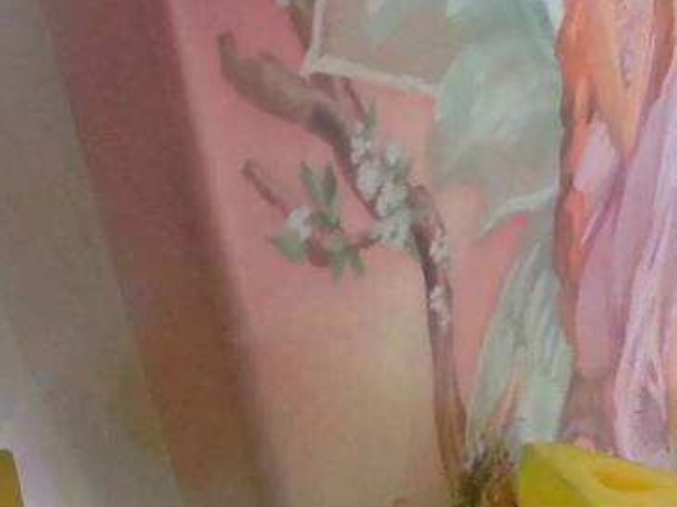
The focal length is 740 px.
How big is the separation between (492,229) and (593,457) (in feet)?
0.096

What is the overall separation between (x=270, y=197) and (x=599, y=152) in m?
0.057

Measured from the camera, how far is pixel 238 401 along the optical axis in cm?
6.5

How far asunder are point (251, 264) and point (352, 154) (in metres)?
0.014

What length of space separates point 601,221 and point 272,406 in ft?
0.196

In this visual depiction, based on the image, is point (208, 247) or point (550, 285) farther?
point (550, 285)

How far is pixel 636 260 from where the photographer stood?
11.6 centimetres

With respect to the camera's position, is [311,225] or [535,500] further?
[535,500]

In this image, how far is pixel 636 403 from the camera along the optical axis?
0.412 ft

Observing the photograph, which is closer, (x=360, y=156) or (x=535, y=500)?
(x=360, y=156)

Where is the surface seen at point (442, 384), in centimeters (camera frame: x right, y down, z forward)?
(1.1, 1.4, 8.0)

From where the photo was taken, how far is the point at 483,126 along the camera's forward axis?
7.9 centimetres

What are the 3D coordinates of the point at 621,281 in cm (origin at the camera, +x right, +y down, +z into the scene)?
(4.1, 0.4, 11.3)

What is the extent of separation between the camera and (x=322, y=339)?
0.067 m

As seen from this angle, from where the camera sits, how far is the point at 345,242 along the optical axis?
6.7 centimetres

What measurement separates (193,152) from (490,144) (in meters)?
0.037

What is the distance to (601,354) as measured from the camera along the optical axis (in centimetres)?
11.1

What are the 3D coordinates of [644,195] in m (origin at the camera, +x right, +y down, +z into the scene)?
(0.045, -0.009, 0.114)

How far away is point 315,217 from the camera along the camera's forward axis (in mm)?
64

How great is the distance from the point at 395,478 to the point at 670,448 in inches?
3.42

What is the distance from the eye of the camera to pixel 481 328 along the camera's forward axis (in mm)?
84
